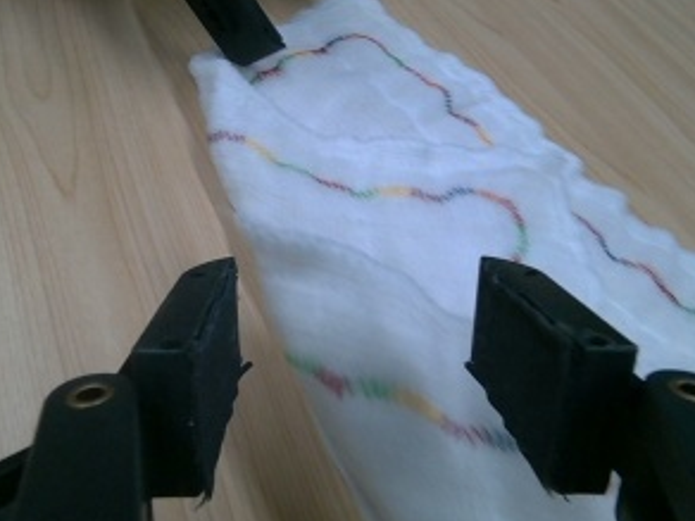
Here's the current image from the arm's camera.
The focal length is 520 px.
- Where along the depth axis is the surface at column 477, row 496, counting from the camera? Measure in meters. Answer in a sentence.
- From where the picture was taken, the surface at column 477, row 496 is about 0.123 meters away.
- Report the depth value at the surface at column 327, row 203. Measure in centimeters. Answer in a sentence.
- The camera is separated from the surface at column 327, row 203 by 18.8 centimeters.
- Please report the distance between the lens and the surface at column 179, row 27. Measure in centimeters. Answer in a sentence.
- From the viewpoint of this photo, the surface at column 179, row 27 is 22.9 centimeters away.
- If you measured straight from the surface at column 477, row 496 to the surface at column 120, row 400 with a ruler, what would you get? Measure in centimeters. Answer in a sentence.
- A string stretched from the surface at column 477, row 496 to the surface at column 120, row 400 would measure 9.2 centimeters.
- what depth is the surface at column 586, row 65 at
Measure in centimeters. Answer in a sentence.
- The surface at column 586, row 65 lies at roughly 28.8 centimeters from the camera.
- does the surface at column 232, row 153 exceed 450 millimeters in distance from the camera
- no
